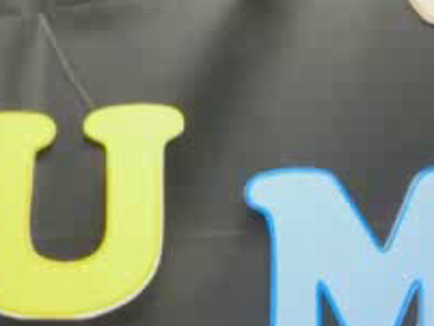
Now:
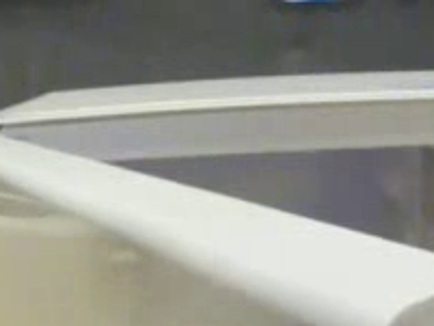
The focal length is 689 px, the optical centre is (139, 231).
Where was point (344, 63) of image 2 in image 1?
out of view
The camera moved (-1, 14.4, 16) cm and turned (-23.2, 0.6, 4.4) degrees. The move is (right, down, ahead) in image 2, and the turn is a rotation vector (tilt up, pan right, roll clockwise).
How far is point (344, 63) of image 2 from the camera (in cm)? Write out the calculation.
In image 1: out of view, so can't triangulate
Depth ≈ 76.8 cm
